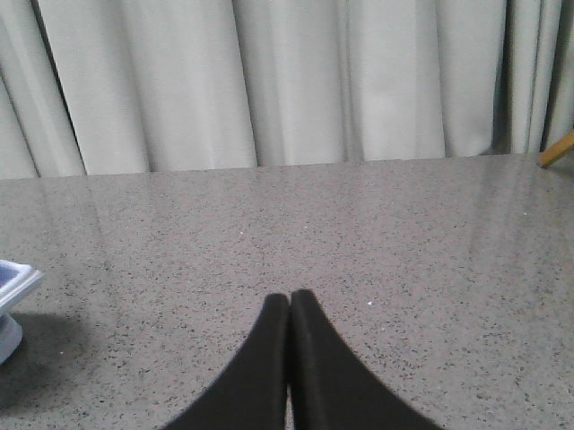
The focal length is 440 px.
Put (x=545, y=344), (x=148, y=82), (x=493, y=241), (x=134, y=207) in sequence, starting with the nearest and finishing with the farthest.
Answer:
1. (x=545, y=344)
2. (x=493, y=241)
3. (x=134, y=207)
4. (x=148, y=82)

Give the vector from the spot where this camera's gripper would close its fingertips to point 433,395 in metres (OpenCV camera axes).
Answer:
(0.094, 0.093, 0.174)

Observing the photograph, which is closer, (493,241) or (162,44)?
(493,241)

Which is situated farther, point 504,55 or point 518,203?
point 504,55

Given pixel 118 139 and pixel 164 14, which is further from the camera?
pixel 118 139

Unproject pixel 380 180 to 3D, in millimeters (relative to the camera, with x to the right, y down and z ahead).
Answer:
(127, -35, 615)

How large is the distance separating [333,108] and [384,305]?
36.8 cm

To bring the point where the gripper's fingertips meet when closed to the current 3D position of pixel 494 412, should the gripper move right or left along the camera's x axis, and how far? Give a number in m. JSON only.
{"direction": "right", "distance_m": 0.127}

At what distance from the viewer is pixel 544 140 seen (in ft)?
2.317

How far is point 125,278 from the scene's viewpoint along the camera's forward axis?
1.412ft

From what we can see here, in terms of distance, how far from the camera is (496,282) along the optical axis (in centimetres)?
39.6

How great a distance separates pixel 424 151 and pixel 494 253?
0.279 meters

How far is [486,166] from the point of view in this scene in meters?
0.643

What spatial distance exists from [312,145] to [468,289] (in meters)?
0.359

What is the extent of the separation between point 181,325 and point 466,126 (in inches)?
21.14

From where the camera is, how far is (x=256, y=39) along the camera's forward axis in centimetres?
62.7

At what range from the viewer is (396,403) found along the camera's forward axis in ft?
0.219

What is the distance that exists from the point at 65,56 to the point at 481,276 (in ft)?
1.935

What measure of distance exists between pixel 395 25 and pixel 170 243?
16.48 inches

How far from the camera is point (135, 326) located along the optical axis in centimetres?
36.6

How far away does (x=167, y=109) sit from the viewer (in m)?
0.674

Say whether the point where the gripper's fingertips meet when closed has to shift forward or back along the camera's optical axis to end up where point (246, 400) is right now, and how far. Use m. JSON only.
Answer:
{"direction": "back", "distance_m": 0.049}

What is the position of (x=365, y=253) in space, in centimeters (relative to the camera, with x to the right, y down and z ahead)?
(7.7, 4.9, 44.8)

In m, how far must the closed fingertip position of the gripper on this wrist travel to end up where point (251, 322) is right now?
0.256

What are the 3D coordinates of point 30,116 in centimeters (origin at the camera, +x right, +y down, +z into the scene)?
(-38.6, -13.3, 65.7)

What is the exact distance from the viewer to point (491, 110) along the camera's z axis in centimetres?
68.4

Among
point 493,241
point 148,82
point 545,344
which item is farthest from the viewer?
point 148,82
